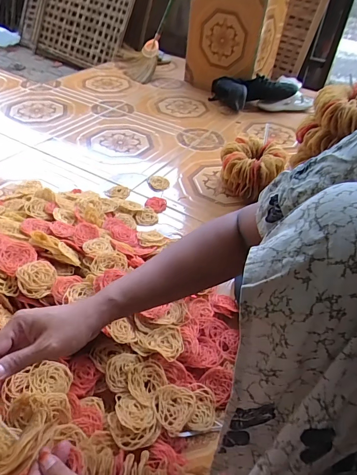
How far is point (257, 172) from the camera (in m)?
0.853
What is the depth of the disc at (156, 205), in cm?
88.7
